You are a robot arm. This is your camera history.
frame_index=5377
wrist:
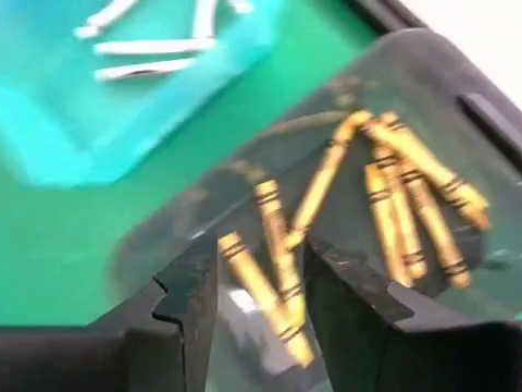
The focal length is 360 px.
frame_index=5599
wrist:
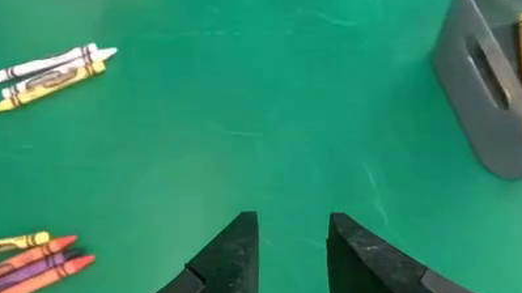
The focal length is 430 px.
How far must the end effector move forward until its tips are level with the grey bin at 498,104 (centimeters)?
about 16.7cm
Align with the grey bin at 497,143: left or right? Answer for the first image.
right
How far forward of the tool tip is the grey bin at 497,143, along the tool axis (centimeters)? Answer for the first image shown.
about 7.5cm
